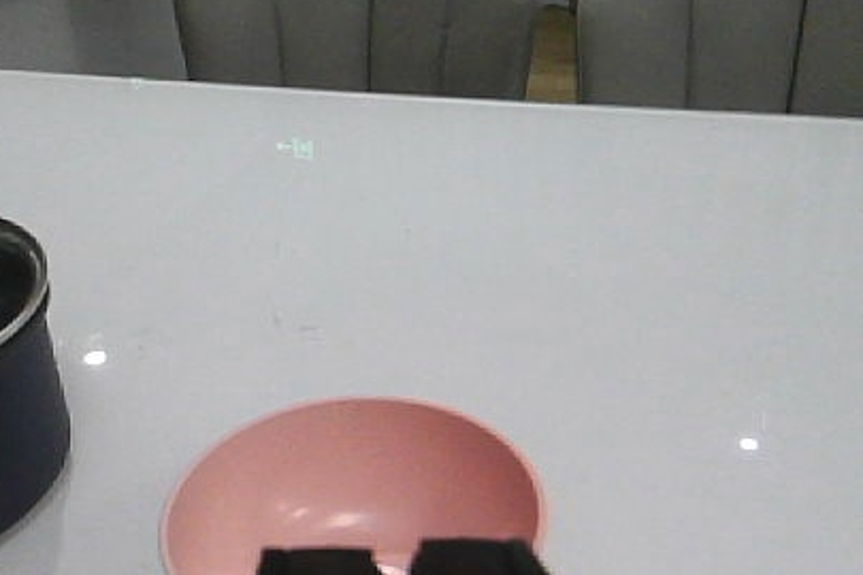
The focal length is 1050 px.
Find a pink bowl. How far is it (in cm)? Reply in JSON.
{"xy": [380, 473], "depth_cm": 42.5}
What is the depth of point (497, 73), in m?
1.246
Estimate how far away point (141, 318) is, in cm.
60.9
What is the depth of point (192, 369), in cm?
55.8
